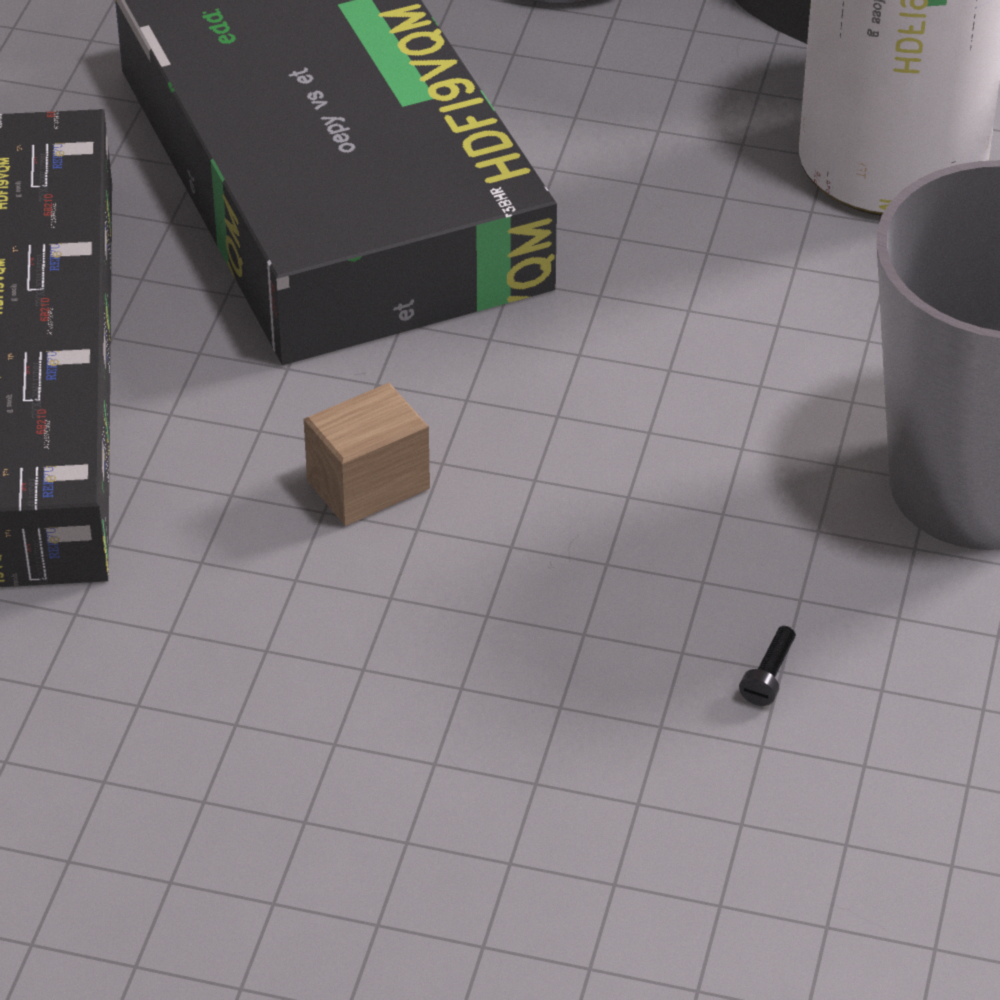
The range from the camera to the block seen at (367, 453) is 1006 millimetres.
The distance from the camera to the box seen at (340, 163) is 1087 millimetres.
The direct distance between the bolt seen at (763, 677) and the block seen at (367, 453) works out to 142 millimetres.
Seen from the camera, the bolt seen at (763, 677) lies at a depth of 963 millimetres.
